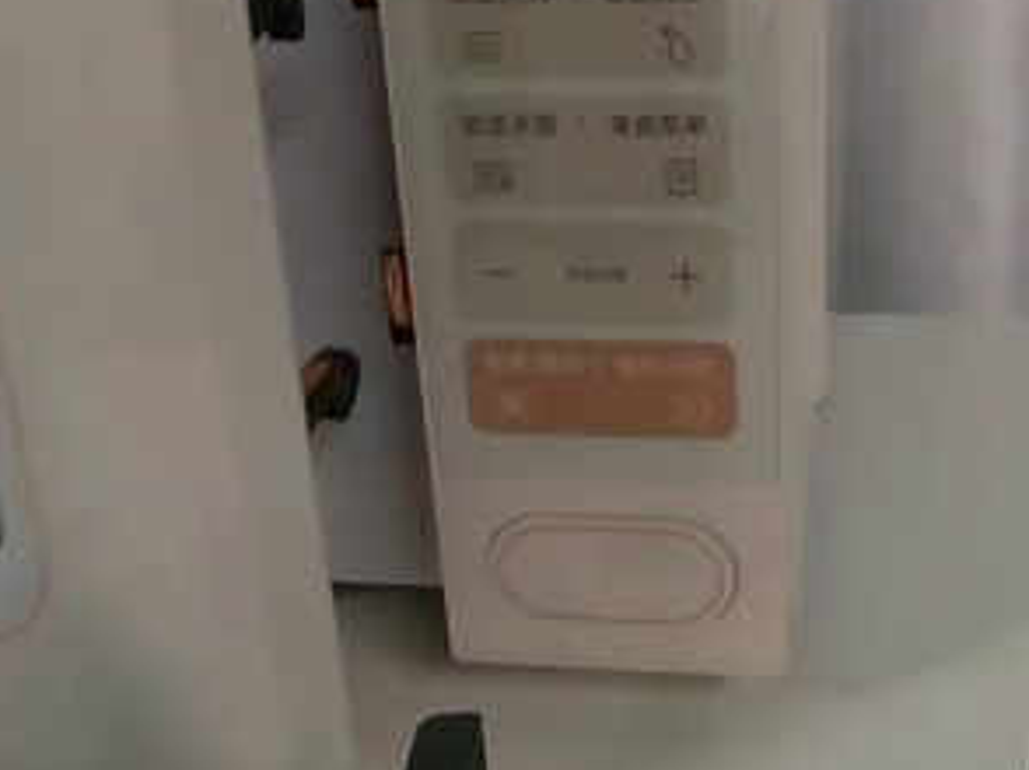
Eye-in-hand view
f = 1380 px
Query: Please tell me how long the button seen at 568,565 is. Spell it out.
Result: six centimetres
